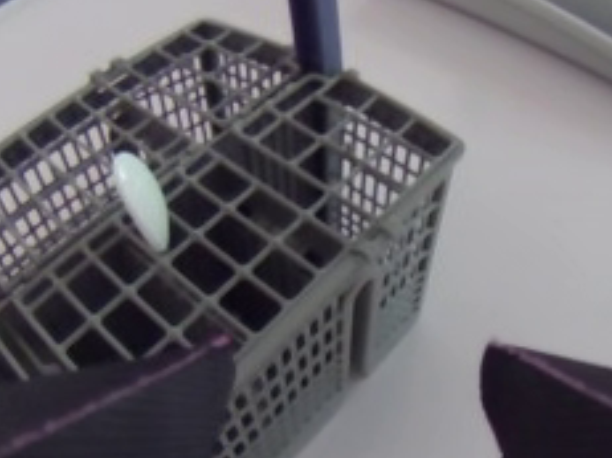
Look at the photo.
Query: How much distance lies between the spot at (419, 340) and the spot at (17, 358), point to point (cm)?
Result: 19.5 cm
Query: Tell me the distance from the camera to the spot at (589, 321). Give it in cm.
Result: 29.5 cm
Query: How far apart are the spot at (250, 258) and the spot at (589, 321) in real space, point to point (cm)?
Result: 20.3 cm
Query: How far into the scene is the spot at (17, 358), counting from the camera (cm)?
Result: 16.5 cm
Query: how far away is the spot at (250, 258) from the camera in this shot
Give it in cm.
Result: 19.1 cm
Query: Looking at this photo, is the spot at (258, 202) or the spot at (419, 340) farther from where the picture was taken?
Result: the spot at (419, 340)
Query: The spot at (308, 308) — depth (cm)?
Result: 17.6 cm
